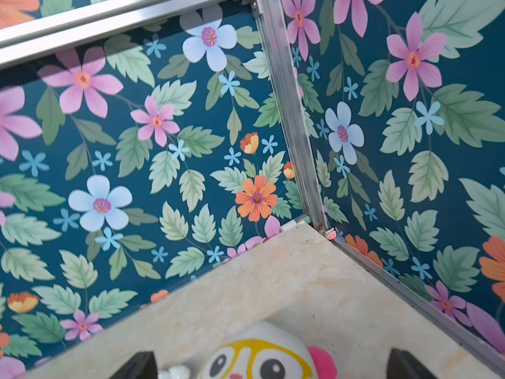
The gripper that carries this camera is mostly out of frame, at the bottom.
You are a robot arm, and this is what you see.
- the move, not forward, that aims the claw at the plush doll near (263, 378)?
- right: 0.2 inches, then down: 5.0 inches
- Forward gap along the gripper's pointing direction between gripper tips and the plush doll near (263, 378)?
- 3.3 inches
